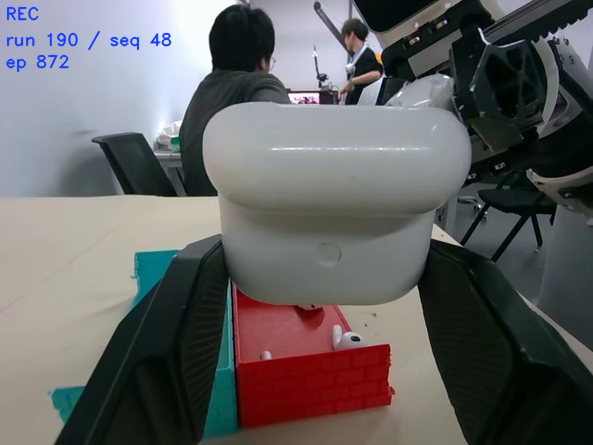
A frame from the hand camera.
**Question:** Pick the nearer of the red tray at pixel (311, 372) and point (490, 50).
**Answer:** point (490, 50)

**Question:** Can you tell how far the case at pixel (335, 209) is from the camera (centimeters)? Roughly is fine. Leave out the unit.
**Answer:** 7

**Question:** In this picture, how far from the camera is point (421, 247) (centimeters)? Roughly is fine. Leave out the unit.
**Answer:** 8

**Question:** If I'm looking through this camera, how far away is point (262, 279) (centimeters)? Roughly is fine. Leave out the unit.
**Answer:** 9

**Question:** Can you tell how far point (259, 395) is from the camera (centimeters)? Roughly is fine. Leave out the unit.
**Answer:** 18

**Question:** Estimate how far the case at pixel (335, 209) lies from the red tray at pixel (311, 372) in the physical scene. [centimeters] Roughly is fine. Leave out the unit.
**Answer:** 13

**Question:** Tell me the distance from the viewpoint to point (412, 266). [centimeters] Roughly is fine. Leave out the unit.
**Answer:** 9

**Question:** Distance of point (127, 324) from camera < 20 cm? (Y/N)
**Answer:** Y

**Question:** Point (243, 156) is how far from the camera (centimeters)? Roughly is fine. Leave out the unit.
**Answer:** 7

